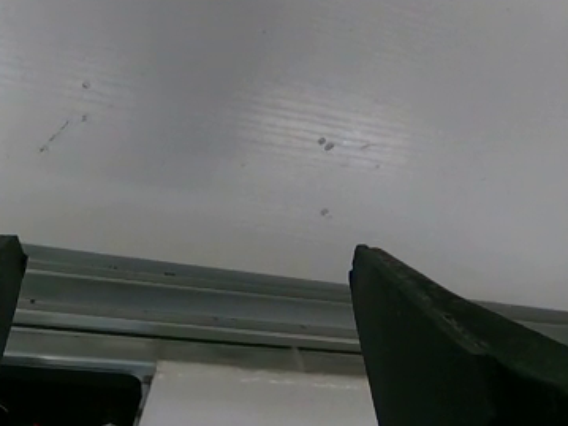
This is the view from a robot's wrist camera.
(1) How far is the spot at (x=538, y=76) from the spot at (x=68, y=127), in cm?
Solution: 22.7 cm
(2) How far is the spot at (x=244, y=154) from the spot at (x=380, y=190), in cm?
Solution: 7.8 cm
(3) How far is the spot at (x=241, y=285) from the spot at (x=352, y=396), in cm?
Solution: 12.2 cm
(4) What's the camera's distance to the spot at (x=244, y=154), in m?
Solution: 0.299 m
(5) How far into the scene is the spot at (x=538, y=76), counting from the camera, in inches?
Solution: 12.4 in
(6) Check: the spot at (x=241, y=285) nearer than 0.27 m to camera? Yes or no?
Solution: no
